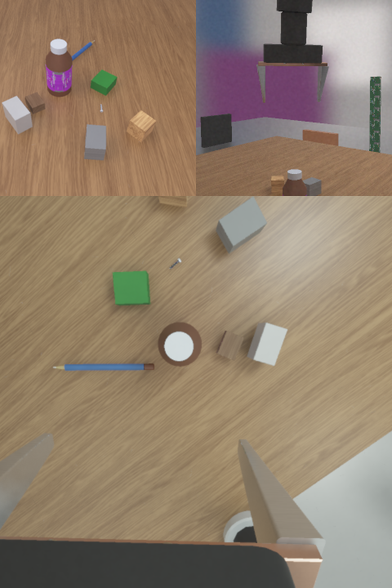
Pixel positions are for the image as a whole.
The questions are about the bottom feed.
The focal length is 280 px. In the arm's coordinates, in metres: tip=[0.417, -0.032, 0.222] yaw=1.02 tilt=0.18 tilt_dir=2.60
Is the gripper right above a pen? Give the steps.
Pen: at (106, 367)
Going straight down, the gripper lands at: (172, 371)
Offset right in the image ~ -0.094 m
Offset up in the image ~ 0.004 m
Image right, in the arm's axes = (cos(yaw), sin(yaw)) = (cos(1.02), sin(1.02)) = (0.523, 0.852)
Image up, in the arm's axes = (-sin(yaw), cos(yaw)) = (-0.852, 0.523)
Move = offset right * image right + offset up * image up = -0.094 * (0.523, 0.852) + 0.004 * (-0.852, 0.523) = (-0.053, -0.078) m
Target = tip + move = (0.417, -0.032) + (-0.053, -0.078) = (0.364, -0.110) m
Distance to move = sqrt((-0.053)**2 + (-0.078)**2) = 0.094 m
Lined up (within 0.02 m)? 0.094 >= 0.02, so no
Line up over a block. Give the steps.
Block: at (229, 345)
Going straight down, the gripper lands at: (172, 371)
Offset right in the image ~ 0.080 m
Offset up in the image ~ 0.042 m
Image right, in the arm's axes = (cos(yaw), sin(yaw)) = (cos(1.02), sin(1.02)) = (0.523, 0.852)
Image up, in the arm's axes = (-sin(yaw), cos(yaw)) = (-0.852, 0.523)
Move = offset right * image right + offset up * image up = 0.080 * (0.523, 0.852) + 0.042 * (-0.852, 0.523) = (0.006, 0.090) m
Target = tip + move = (0.417, -0.032) + (0.006, 0.090) = (0.423, 0.058) m
Distance to move = sqrt(0.006**2 + 0.090**2) = 0.090 m
Lined up before the move (within 0.02 m)? 0.090 >= 0.02, so no
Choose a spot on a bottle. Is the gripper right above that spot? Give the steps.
Bottle: at (180, 344)
Going straight down, the gripper lands at: (172, 371)
Offset right in the image ~ 0.014 m
Offset up in the image ~ 0.046 m
Image right, in the arm's axes = (cos(yaw), sin(yaw)) = (cos(1.02), sin(1.02)) = (0.523, 0.852)
Image up, in the arm's axes = (-sin(yaw), cos(yaw)) = (-0.852, 0.523)
Move = offset right * image right + offset up * image up = 0.014 * (0.523, 0.852) + 0.046 * (-0.852, 0.523) = (-0.032, 0.036) m
Target = tip + move = (0.417, -0.032) + (-0.032, 0.036) = (0.385, 0.004) m
Distance to move = sqrt((-0.032)**2 + 0.036**2) = 0.048 m
Lined up (within 0.02 m)? 0.048 >= 0.02, so no
